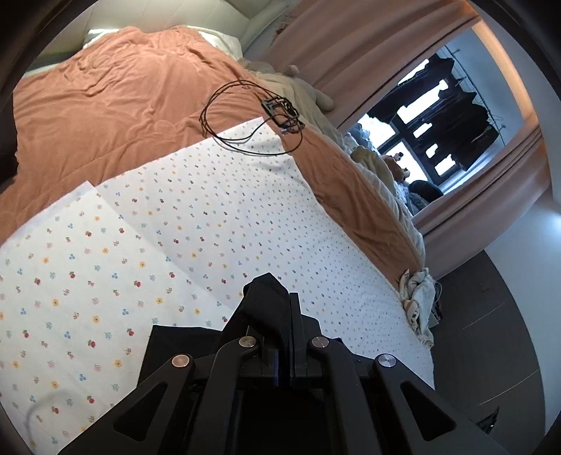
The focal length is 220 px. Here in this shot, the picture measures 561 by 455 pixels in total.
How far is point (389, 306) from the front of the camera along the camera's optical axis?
0.637 meters

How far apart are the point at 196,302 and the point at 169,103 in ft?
1.441

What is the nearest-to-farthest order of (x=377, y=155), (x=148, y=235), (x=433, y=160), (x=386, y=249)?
1. (x=148, y=235)
2. (x=386, y=249)
3. (x=377, y=155)
4. (x=433, y=160)

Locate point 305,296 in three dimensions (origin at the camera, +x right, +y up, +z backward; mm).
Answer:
(44, -97, -381)

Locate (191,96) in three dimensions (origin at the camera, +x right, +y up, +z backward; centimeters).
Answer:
(-22.1, 36.2, -40.3)

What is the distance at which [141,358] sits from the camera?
5.76 inches

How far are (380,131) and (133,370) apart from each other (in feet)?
8.272

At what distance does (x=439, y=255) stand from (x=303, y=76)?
68.22 inches

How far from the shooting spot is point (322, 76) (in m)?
1.053

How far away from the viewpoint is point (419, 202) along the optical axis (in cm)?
162.5

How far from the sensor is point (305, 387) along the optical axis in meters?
0.063

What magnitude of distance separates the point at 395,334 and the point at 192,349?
620 millimetres

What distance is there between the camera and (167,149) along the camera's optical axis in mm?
331

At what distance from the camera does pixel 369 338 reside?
1.487 ft

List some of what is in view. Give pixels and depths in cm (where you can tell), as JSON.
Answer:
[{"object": "white flower-printed sheet", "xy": [210, 217], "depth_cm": 32.4}, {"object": "black garment", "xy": [267, 301]}, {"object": "orange blanket", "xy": [116, 91]}]

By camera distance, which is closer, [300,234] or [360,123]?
[300,234]

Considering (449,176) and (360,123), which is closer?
(360,123)

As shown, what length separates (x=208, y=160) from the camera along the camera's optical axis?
0.398 meters
